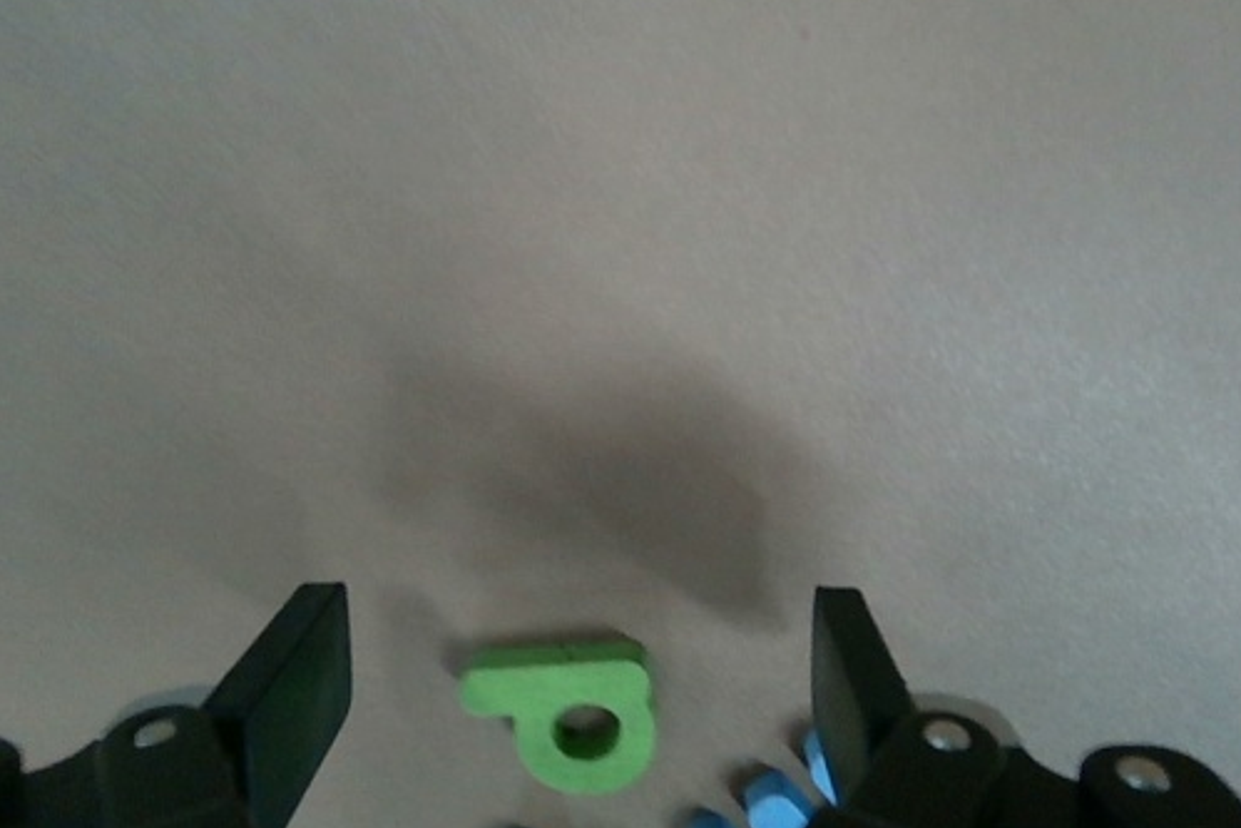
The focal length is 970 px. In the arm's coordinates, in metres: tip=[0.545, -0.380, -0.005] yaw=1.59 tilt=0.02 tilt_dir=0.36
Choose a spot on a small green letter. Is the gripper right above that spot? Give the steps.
Small green letter: pixel (578, 702)
Going straight down, the gripper lands at: (579, 656)
Error right in the picture ≈ 0.000 m
Error up in the picture ≈ -0.006 m
Picture right, in the arm's axes = (cos(yaw), sin(yaw)) = (cos(1.59), sin(1.59)) = (-0.019, 1.000)
Picture up, in the arm's axes = (-sin(yaw), cos(yaw)) = (-1.000, -0.019)
Move = error right × picture right + error up × picture up = 0.000 × (-0.019, 1.000) + (-0.006) × (-1.000, -0.019) = (0.006, 0.000) m
Goal = tip + move = (0.545, -0.380) + (0.006, 0.000) = (0.551, -0.380) m
Length of the move = √(0.006² + 0.000²) = 0.006 m
Lined up (within 0.02 m)? 0.006 < 0.02, so yes
